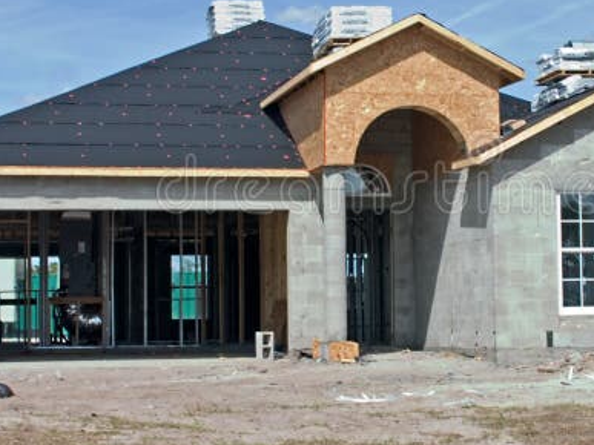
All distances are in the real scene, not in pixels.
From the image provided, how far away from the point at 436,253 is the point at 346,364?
3978mm

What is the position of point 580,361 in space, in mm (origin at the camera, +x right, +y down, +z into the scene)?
(5392, 2645, 24619)

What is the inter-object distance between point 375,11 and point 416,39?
135cm

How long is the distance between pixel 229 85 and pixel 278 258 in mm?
4254

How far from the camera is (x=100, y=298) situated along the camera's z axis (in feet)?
113

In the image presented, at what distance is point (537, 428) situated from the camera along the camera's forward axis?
1710 centimetres

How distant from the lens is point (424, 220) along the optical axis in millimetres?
29532

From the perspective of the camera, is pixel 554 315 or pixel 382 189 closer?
pixel 554 315

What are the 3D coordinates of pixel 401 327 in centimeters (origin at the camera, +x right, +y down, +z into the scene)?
(243, 245, 3038)

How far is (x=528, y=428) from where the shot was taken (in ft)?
56.1

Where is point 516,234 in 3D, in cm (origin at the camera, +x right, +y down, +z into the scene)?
(428, 23, 2526)

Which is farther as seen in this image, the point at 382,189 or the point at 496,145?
the point at 382,189

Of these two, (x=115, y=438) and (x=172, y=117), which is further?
(x=172, y=117)

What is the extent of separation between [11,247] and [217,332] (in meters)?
8.62

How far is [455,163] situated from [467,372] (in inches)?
189

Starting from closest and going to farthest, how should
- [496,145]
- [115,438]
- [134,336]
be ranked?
[115,438]
[496,145]
[134,336]

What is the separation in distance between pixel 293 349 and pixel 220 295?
6.45m

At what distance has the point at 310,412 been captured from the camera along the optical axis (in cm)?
1947

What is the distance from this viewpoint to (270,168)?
27.2 meters

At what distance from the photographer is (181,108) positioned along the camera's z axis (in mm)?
29078

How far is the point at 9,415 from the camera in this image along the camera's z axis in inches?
743

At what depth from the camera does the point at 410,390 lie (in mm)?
22033

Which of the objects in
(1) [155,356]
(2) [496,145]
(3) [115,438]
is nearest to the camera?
(3) [115,438]
